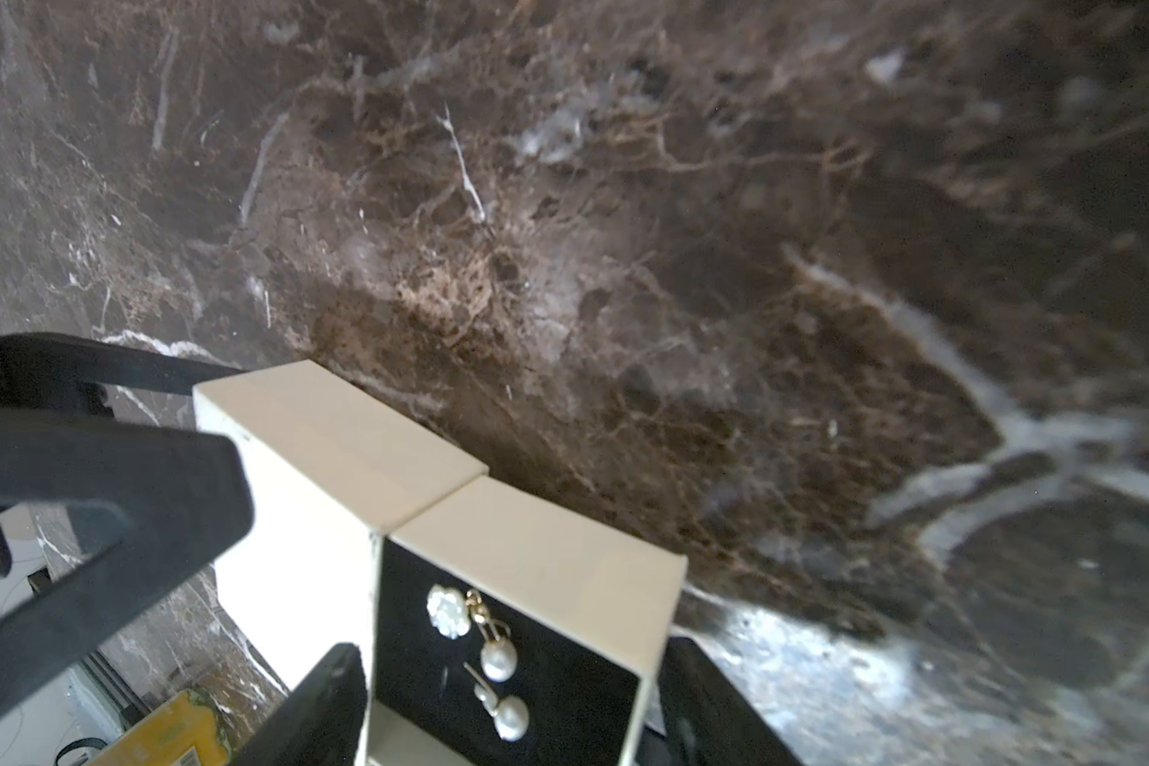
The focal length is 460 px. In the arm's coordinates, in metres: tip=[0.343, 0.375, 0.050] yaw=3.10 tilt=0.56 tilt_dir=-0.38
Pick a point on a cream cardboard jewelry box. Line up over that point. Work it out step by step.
Cream cardboard jewelry box: at (359, 485)
Where the gripper would land: (581, 571)
Offset right in the image ~ -0.040 m
Offset up in the image ~ 0.027 m
Image right, in the arm's axes = (cos(yaw), sin(yaw)) = (cos(3.10), sin(3.10)) = (-0.999, 0.042)
Image up, in the arm's axes = (-sin(yaw), cos(yaw)) = (-0.042, -0.999)
Move = offset right * image right + offset up * image up = -0.040 * (-0.999, 0.042) + 0.027 * (-0.042, -0.999) = (0.039, -0.029) m
Goal = tip + move = (0.343, 0.375) + (0.039, -0.029) = (0.382, 0.346) m
Length of the move = sqrt(0.039**2 + (-0.029)**2) = 0.049 m
Lined up before moving (within 0.02 m)? 0.049 >= 0.02, so no
